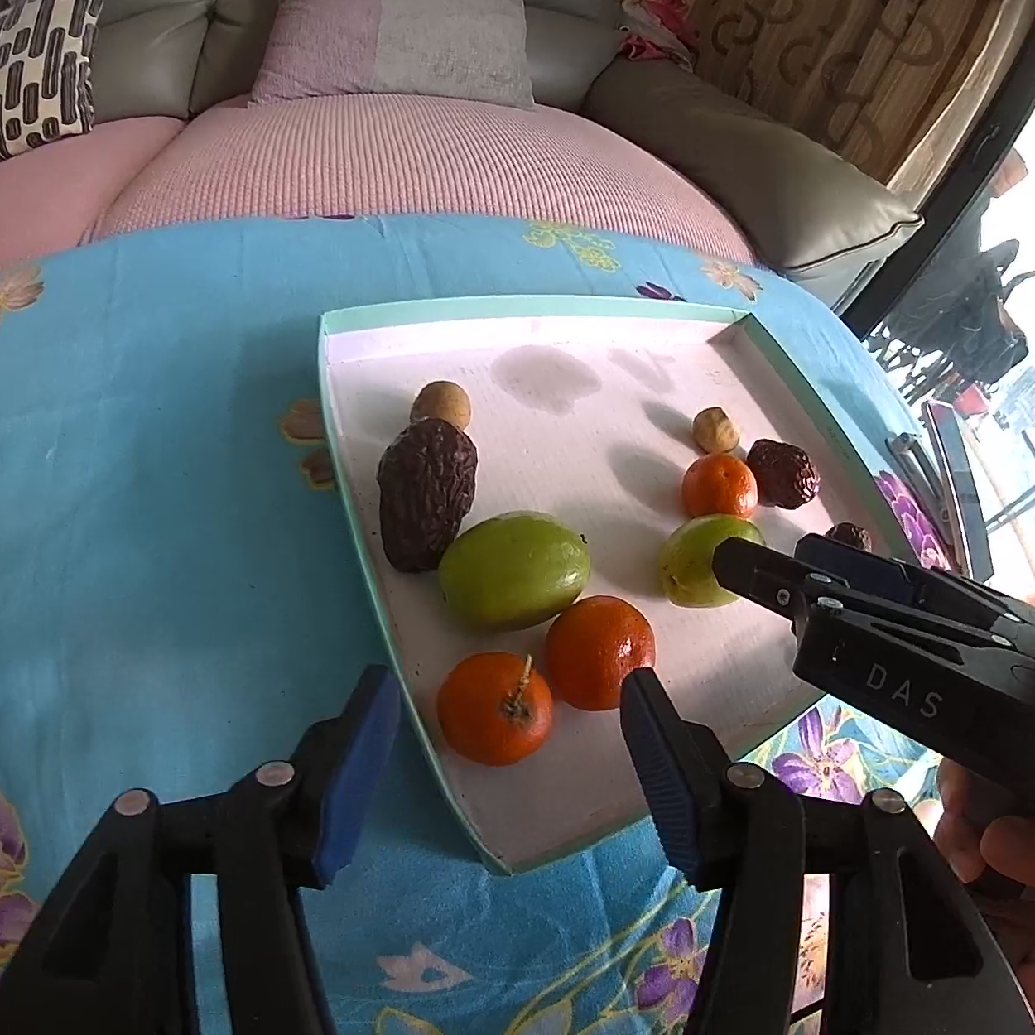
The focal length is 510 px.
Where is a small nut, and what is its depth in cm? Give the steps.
Pixel: (443, 397)
Endpoints: (415, 399), (470, 407)
Size in pixels = sqrt((470 - 415)**2 + (407 - 399)**2) = 56 px
Physical size ~ 2.3 cm
Distance from the camera = focal length * physical size / size in pixels = 510 * 2.3 / 56 = 20.9 cm
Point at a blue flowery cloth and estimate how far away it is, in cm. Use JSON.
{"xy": [98, 584], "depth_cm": 14.9}
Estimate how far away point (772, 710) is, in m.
0.196
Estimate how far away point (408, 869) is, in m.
0.137
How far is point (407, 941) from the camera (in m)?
0.123
